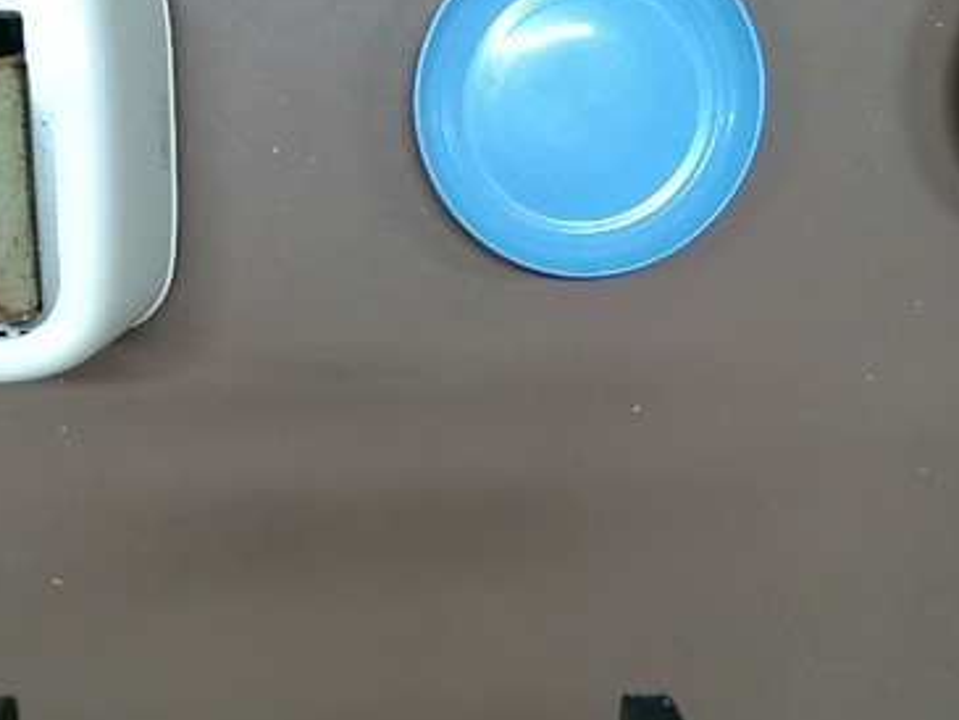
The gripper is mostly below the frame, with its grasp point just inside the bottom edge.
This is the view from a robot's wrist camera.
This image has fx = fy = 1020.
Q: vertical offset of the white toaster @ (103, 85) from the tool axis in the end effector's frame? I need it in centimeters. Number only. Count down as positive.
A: -14.4
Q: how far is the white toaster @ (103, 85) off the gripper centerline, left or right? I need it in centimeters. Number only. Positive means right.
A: -11.3
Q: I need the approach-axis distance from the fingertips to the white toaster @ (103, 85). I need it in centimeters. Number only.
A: 28.8
